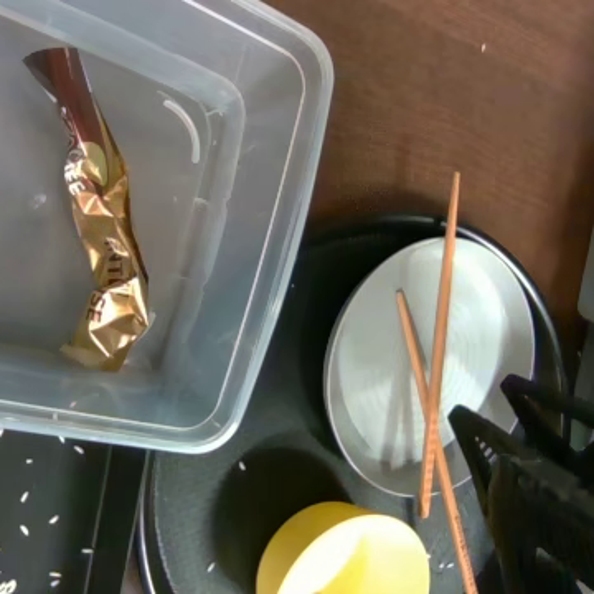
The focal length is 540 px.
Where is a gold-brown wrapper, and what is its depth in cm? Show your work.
Location: (116, 322)
Edge pixels: (70, 48), (112, 370)
Span in pixels = √((112 − 70)² + (370 − 48)²) = 325 px
True span ≈ 15.7 cm
Distance from the camera = focal length × true span ÷ span in pixels = 540 × 15.7 ÷ 325 = 26.1 cm
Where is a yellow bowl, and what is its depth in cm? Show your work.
Location: (342, 550)
Edge pixels: (266, 547), (423, 547)
Span in pixels = 423 − 266 = 157 px
True span ≈ 10.4 cm
Distance from the camera = focal length × true span ÷ span in pixels = 540 × 10.4 ÷ 157 = 35.8 cm
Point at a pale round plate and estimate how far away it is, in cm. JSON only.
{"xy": [368, 386], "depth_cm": 37.8}
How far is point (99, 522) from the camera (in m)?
0.31
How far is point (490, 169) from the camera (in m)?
0.41
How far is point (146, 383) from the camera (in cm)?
30.4
